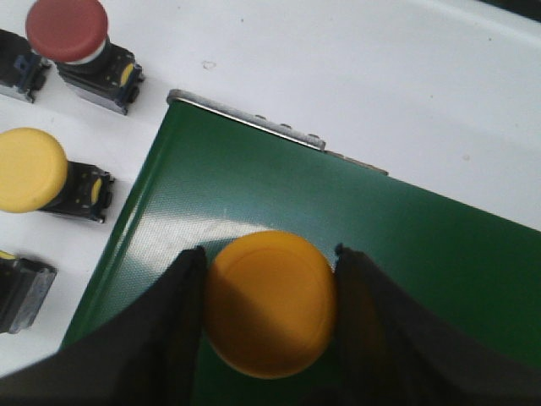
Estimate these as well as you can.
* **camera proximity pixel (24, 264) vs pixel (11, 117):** Pixel (24, 264).
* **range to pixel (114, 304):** 17.8cm.
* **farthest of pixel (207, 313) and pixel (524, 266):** Pixel (524, 266).
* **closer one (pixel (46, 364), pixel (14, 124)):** Pixel (46, 364).
